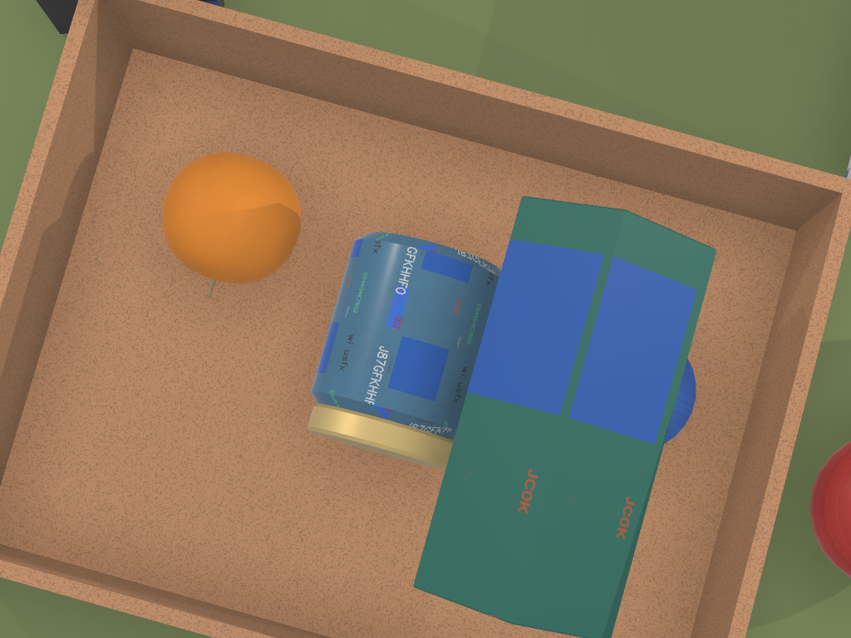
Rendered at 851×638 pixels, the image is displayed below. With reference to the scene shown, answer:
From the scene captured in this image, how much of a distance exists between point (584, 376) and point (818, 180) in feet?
0.518

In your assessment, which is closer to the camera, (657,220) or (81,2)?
(81,2)

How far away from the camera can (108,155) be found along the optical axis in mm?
1067

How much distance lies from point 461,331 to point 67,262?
0.234 m

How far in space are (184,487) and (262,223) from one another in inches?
6.21

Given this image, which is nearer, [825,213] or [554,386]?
[554,386]

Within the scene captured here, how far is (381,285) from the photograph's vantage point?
978 mm

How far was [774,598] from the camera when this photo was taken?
41.08 inches

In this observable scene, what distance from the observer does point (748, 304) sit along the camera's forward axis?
41.68 inches

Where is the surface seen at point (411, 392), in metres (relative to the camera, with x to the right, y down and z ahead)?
(-0.007, 0.037, 0.967)

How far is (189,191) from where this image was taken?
3.268 feet

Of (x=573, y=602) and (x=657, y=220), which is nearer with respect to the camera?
(x=573, y=602)

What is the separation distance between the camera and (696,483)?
104.7 cm

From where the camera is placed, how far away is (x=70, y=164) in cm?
100.1

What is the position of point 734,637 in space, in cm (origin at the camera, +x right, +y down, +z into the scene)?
(14.9, 15.4, 92.2)

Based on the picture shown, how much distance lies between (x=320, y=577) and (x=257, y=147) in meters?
0.241

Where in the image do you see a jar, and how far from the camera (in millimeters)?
(402, 347), 969 millimeters

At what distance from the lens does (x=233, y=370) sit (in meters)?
1.053
